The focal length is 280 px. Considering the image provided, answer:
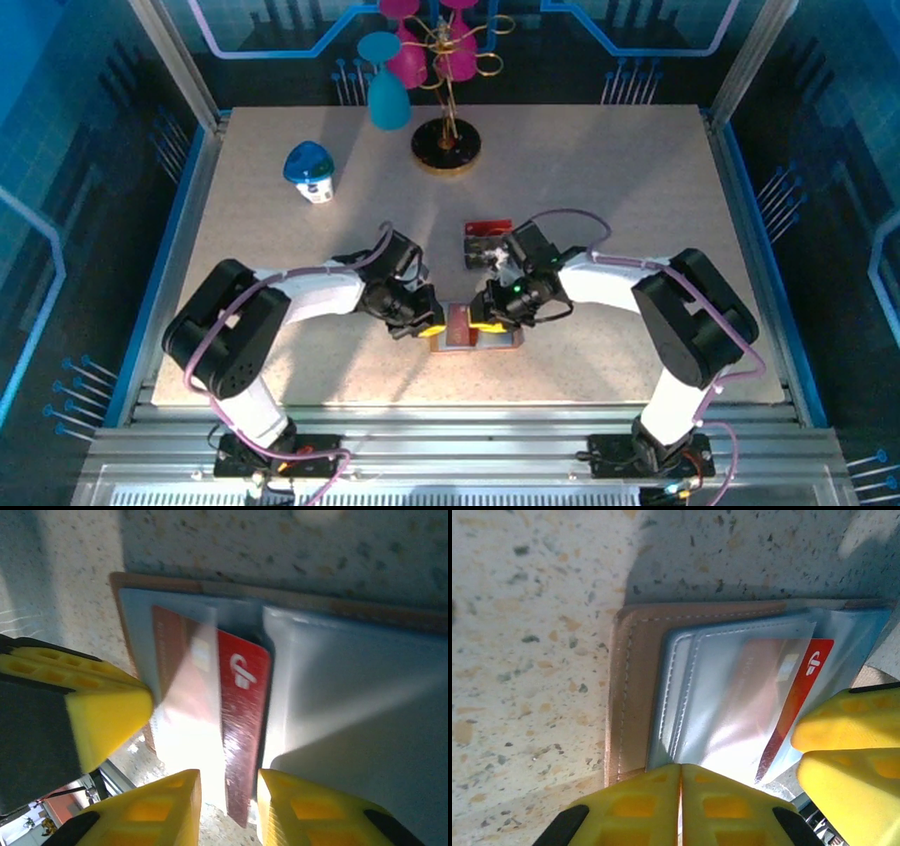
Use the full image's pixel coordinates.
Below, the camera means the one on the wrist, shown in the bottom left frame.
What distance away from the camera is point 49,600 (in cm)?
20.6

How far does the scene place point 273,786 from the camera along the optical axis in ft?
0.25

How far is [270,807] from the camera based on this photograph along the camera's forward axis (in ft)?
0.23

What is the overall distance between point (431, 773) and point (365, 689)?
2.4cm

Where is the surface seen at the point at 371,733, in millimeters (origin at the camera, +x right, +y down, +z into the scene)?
(37, 13, 69)

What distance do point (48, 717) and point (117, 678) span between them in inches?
1.41

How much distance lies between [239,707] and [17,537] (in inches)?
8.56

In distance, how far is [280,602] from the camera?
2.93 inches

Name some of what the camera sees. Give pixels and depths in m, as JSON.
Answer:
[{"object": "red credit card", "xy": [241, 713], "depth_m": 0.096}]

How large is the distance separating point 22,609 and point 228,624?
11.12 inches

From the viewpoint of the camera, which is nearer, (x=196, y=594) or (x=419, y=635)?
(x=419, y=635)

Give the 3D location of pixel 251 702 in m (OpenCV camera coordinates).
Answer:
(0.009, 0.007, 0.091)

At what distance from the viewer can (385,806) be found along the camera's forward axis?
75mm

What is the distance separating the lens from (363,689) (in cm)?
6.6

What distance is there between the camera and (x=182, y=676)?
0.11 meters

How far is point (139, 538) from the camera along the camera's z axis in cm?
10.6

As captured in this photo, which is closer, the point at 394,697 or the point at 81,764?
the point at 394,697

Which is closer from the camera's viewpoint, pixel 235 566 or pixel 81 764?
pixel 235 566
